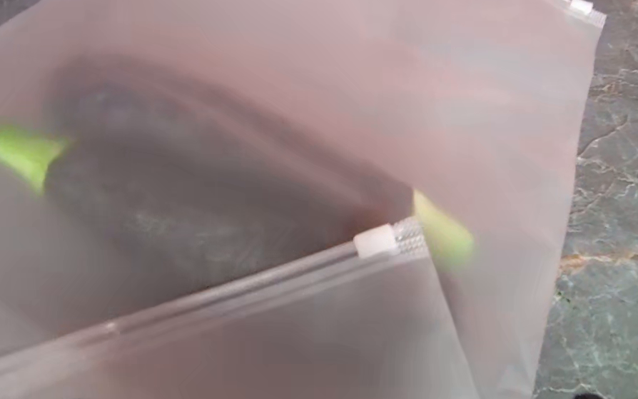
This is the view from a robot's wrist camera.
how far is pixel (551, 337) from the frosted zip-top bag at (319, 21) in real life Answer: 17 cm
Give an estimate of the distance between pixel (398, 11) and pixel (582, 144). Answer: 11 cm
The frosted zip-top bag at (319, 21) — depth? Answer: 24 cm
